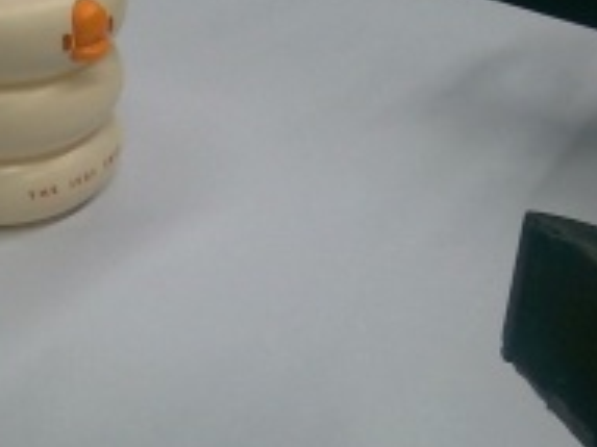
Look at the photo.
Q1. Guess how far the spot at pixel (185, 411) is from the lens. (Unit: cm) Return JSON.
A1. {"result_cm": 22.1}

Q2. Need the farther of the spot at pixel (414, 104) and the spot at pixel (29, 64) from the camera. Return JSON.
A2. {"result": "spot at pixel (414, 104)"}

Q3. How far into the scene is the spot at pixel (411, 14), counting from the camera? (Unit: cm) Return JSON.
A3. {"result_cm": 53.9}

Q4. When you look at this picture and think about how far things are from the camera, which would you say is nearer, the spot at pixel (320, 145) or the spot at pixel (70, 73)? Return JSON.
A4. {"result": "spot at pixel (70, 73)"}

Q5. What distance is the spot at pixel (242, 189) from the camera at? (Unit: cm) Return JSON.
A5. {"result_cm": 32.2}

